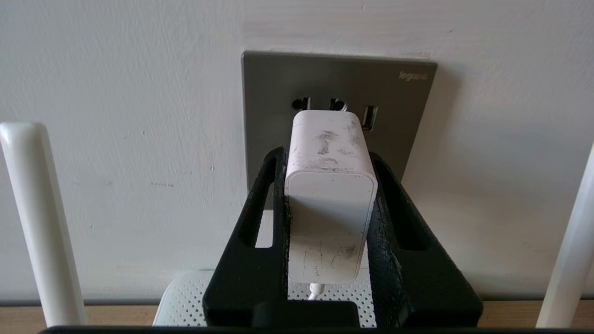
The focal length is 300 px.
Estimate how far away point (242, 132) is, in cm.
16.1
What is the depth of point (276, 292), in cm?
6.7
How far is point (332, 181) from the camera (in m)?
0.10
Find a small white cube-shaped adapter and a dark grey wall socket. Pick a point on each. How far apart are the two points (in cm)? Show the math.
Small white cube-shaped adapter: pixel (331, 182), depth ≈ 9.6 cm
Dark grey wall socket: pixel (374, 87), depth ≈ 14.1 cm
Offset across the image ≈ 4.9 cm
Depth offset = 14.1 - 9.6 = 4.5 cm
Total distance = sqrt(offset across the image^2 + depth offset^2) = sqrt(4.9^2 + 4.5^2) = 6.7 cm
